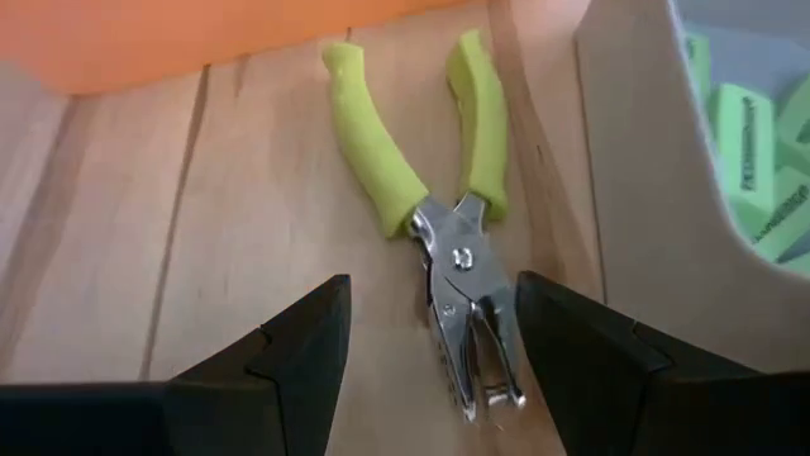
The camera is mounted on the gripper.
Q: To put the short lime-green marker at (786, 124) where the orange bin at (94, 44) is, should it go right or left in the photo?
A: left
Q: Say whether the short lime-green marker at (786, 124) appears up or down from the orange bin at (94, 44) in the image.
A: down
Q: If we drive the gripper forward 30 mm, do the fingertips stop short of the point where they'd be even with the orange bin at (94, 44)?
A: yes
